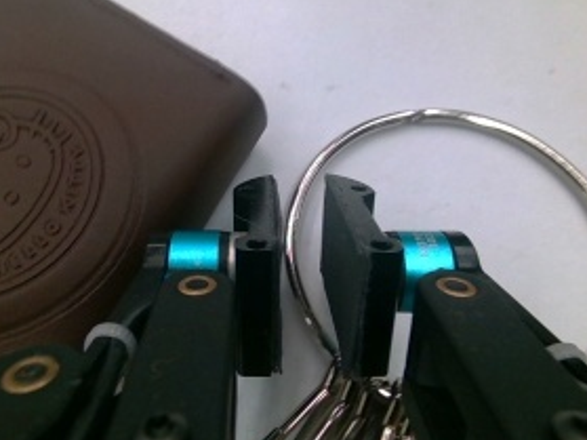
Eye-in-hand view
When the spot at pixel (285, 245) and the spot at pixel (474, 314) are compared by camera distance, the farther is the spot at pixel (285, 245).
The actual distance between the spot at pixel (146, 274) and the spot at pixel (245, 432) is close to 1.8 inches.
Measured from the camera, the spot at pixel (146, 274) is 3.3 inches away.
